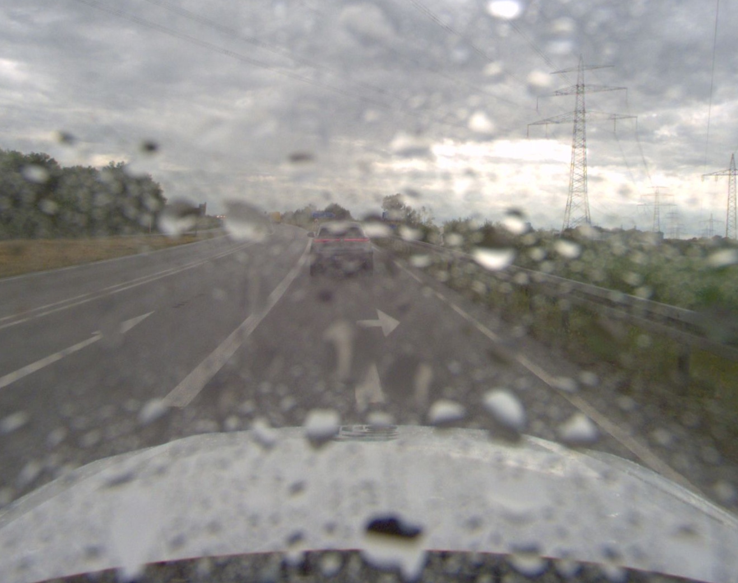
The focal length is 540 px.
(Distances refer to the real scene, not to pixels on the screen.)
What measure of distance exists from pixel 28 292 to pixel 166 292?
3.30 meters

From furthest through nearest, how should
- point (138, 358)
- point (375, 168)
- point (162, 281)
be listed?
1. point (375, 168)
2. point (162, 281)
3. point (138, 358)

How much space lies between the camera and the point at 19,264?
66.0 feet

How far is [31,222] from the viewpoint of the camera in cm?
6431

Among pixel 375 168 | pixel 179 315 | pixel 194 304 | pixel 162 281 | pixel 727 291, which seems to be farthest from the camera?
pixel 375 168

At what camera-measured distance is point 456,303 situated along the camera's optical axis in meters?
9.89

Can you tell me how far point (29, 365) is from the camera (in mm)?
5911

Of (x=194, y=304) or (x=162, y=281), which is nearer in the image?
(x=194, y=304)

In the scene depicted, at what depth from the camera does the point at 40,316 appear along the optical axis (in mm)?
8809

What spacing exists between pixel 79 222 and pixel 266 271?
61.0 meters

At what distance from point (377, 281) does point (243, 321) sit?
19.2ft

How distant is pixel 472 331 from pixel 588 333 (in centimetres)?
158

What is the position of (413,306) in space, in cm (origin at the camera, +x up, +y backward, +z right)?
(-23, -961, 74)

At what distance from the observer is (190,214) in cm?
4833

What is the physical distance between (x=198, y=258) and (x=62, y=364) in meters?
17.0

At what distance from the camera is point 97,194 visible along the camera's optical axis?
70839 millimetres

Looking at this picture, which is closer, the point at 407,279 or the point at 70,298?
the point at 70,298

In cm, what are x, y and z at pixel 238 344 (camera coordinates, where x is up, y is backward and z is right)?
(-62, -680, -164)

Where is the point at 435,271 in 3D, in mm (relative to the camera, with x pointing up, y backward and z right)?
(617, -15870, 1871)

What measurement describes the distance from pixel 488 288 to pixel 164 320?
660 cm

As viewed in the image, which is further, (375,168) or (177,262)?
(375,168)

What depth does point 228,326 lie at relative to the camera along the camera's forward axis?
26.0ft

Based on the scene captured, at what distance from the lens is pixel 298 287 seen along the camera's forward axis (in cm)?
1389
